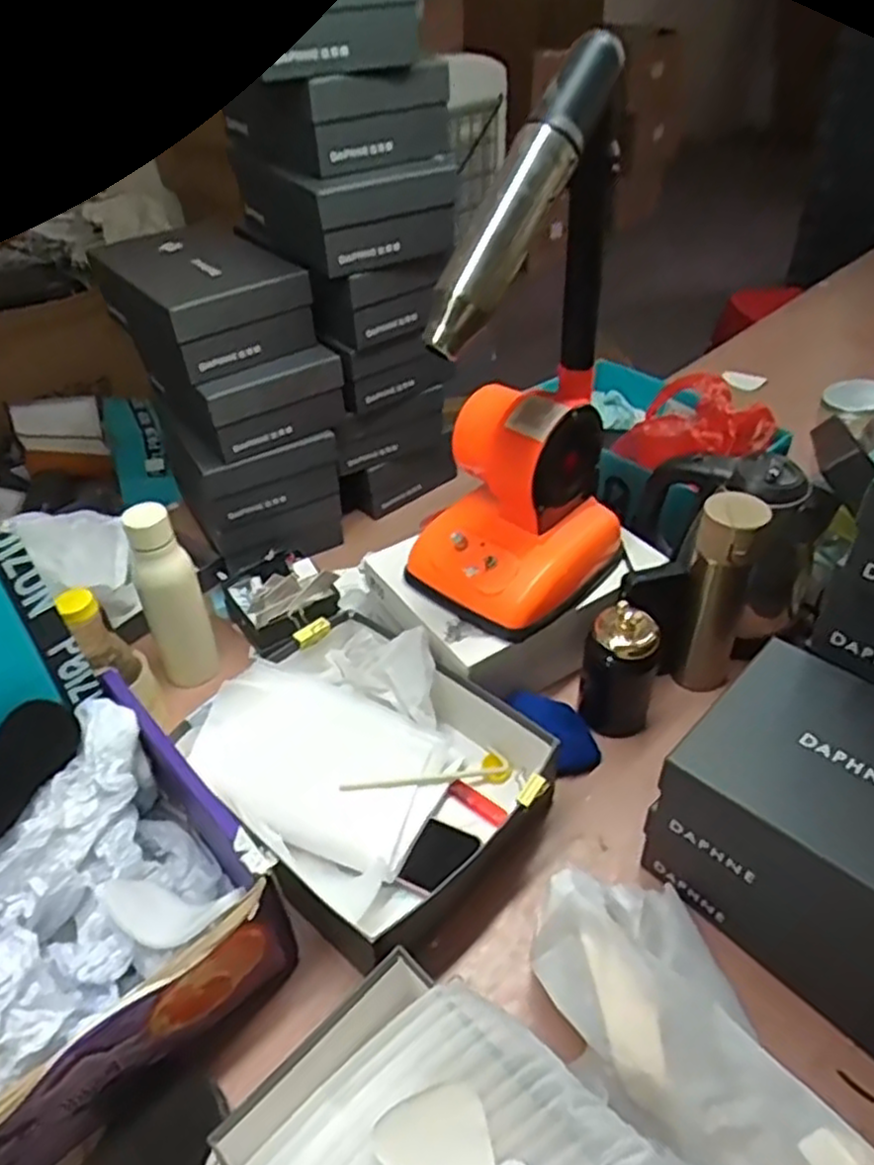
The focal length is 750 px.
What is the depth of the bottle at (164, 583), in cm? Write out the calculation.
Edges: (140, 503), (203, 685)
Actual size: about 22.1 cm
Size in the image = sqrt((203 - 140)^2 + (685 - 503)^2) = 193 px
Distance = focal length * actual size / size in the image = 750 * 22.1 / 193 = 85.9 cm
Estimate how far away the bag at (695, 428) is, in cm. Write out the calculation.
Edges: (612, 447), (776, 421)
Actual size: about 21.7 cm
Size in the image = sqrt((776 - 612)^2 + (447 - 421)^2) = 166 px
Distance = focal length * actual size / size in the image = 750 * 21.7 / 166 = 98.0 cm
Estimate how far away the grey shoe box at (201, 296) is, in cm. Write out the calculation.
Edges: (92, 278), (310, 278)
Actual size: about 28.3 cm
Size in the image = 310 - 92 = 218 px
Distance = focal length * actual size / size in the image = 750 * 28.3 / 218 = 97.4 cm
